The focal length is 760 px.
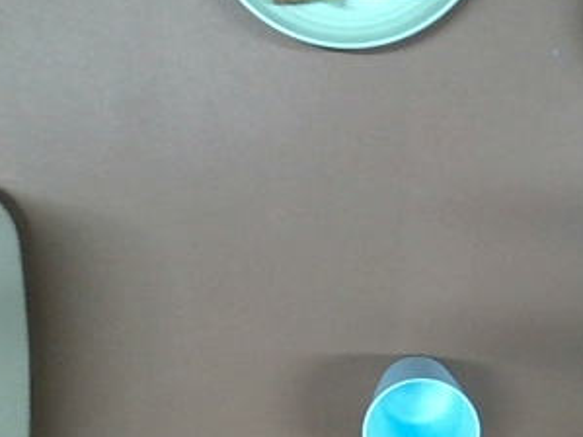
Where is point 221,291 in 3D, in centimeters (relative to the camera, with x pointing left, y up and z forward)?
(5.1, -5.5, 56.9)

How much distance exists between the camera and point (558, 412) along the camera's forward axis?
0.56 metres

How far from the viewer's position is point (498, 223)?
543 mm

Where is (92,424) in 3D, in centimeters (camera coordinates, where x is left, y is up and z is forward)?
(15.4, -16.1, 59.2)

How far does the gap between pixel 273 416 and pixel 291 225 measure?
0.15 m

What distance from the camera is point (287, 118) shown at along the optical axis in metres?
0.55

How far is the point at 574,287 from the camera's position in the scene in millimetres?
543

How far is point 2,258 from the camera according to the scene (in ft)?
1.75

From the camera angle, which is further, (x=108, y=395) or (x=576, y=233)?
(x=108, y=395)

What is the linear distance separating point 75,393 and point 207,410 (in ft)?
0.34

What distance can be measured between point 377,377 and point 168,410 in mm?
163

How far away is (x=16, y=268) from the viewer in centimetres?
55.3

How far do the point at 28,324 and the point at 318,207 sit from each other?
0.779 feet

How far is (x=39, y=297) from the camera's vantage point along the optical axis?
0.58 m

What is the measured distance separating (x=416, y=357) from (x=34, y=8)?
1.209ft

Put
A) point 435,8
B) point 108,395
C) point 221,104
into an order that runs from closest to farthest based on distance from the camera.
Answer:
point 435,8 → point 221,104 → point 108,395

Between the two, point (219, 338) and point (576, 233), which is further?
point (219, 338)

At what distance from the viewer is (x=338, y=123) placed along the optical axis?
0.55m

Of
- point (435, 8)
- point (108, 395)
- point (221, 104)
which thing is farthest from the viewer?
point (108, 395)

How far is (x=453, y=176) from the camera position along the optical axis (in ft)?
1.78

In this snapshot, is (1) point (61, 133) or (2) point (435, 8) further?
(1) point (61, 133)

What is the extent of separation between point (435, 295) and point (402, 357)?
2.14 inches

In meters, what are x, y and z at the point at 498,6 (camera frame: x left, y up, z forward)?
(-0.144, 0.146, 0.525)
